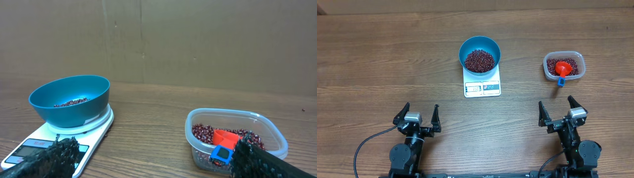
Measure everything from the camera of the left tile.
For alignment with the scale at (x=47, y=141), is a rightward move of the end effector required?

No

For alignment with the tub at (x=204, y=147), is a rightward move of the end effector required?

Yes

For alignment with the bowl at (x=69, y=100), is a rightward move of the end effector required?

No

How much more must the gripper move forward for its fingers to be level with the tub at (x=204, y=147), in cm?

Around 11.8 cm

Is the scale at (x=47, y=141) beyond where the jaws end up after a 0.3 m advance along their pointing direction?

No

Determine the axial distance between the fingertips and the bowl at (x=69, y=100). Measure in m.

Around 0.307 m

